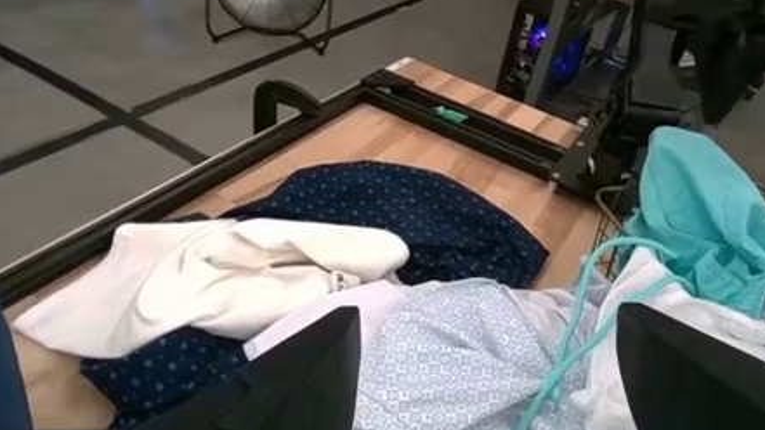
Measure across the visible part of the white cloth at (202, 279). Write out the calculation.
Real span ≈ 30.7 cm
Edge pixels: (42, 302), (406, 250)
Span in pixels = sqrt((406 - 42)^2 + (302 - 250)^2) = 368 px
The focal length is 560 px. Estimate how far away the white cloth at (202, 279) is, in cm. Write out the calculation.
Distance from the camera = focal length * real span / span in pixels = 560 * 30.7 / 368 = 46.7 cm
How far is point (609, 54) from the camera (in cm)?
293.9
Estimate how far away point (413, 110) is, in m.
0.827
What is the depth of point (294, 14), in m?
2.934
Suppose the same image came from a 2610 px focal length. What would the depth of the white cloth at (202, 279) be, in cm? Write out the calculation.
Distance from the camera = focal length * real span / span in pixels = 2610 * 30.7 / 368 = 217.7 cm
